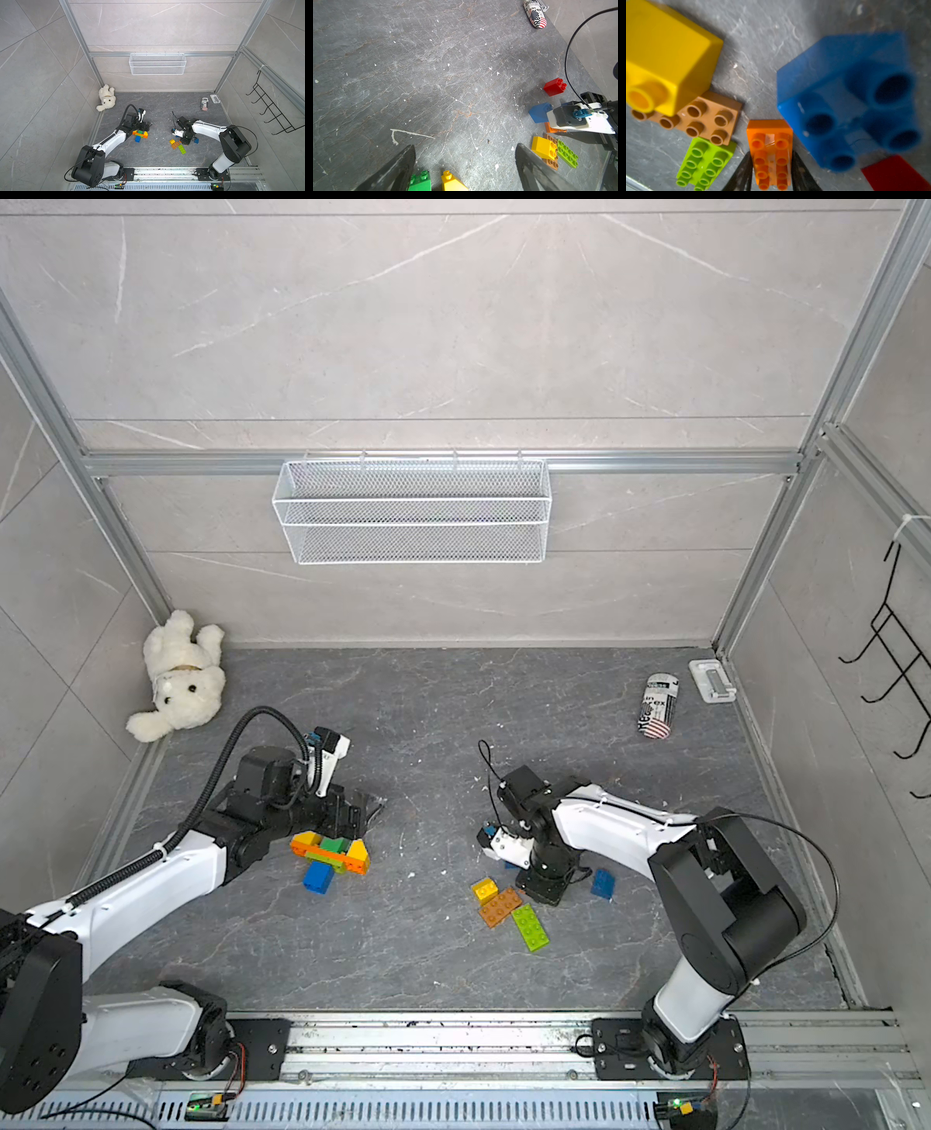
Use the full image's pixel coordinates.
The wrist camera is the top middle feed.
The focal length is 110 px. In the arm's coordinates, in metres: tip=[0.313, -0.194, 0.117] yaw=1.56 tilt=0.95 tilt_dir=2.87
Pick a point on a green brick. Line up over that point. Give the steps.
Green brick: at (419, 181)
Spot straight below the gripper: (445, 148)
Gap right in the image: about -0.034 m
Gap up in the image: about -0.033 m
Image right, in the arm's axes = (cos(yaw), sin(yaw)) = (cos(1.56), sin(1.56)) = (0.011, 1.000)
Image up, in the arm's axes = (-sin(yaw), cos(yaw)) = (-1.000, 0.011)
Move = gap right * image right + gap up * image up = -0.034 * (0.011, 1.000) + (-0.033) * (-1.000, 0.011) = (0.033, -0.034) m
Goal = tip + move = (0.313, -0.194) + (0.033, -0.034) = (0.346, -0.228) m
Distance to move = sqrt(0.033^2 + (-0.034)^2) = 0.047 m
Lined up to begin with (within 0.02 m)? 0.047 >= 0.02, so no
